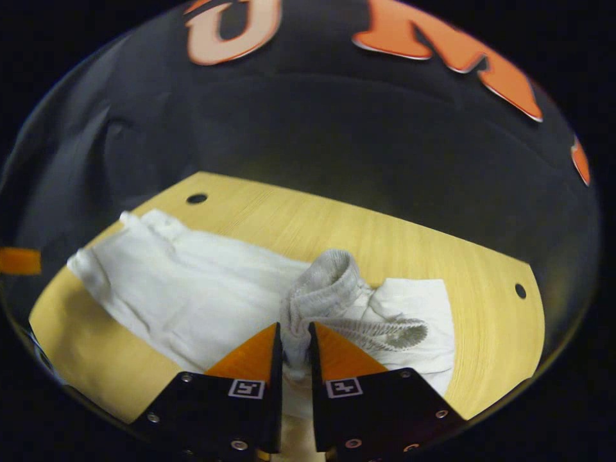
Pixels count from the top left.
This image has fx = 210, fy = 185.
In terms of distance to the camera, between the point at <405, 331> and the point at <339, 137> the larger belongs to the point at <339, 137>.
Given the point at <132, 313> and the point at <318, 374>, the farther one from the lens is the point at <132, 313>.
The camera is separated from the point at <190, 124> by 436 millimeters.
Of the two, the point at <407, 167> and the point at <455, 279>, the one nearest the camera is the point at <455, 279>.
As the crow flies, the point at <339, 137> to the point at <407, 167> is 155 millimeters.
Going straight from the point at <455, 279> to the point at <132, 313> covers 526 millimeters.
